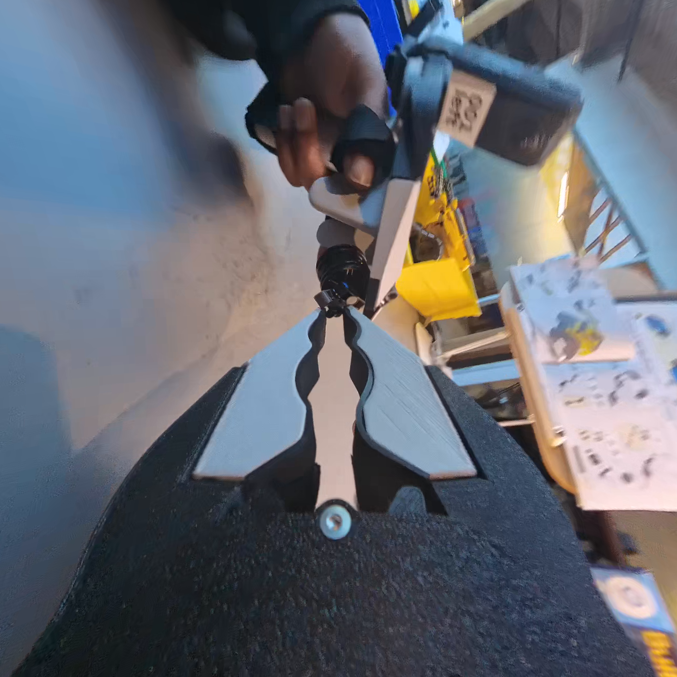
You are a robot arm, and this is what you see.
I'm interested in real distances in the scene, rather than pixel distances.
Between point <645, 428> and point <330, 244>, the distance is 48 cm.
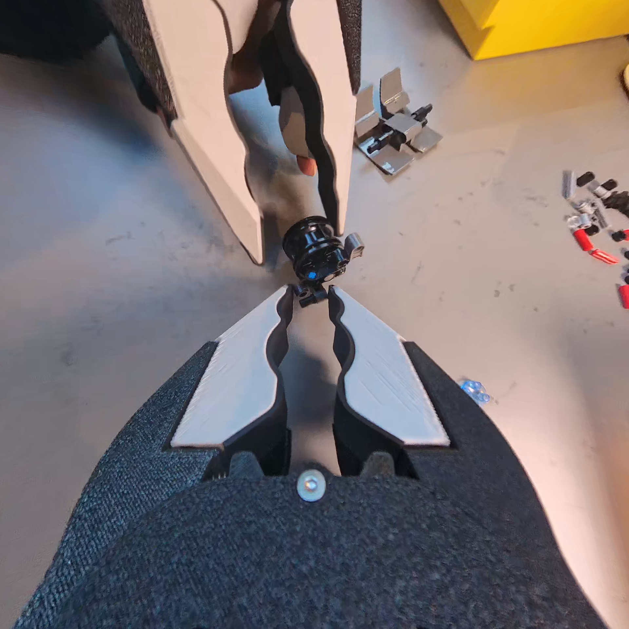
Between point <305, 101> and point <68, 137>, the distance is 16 cm.
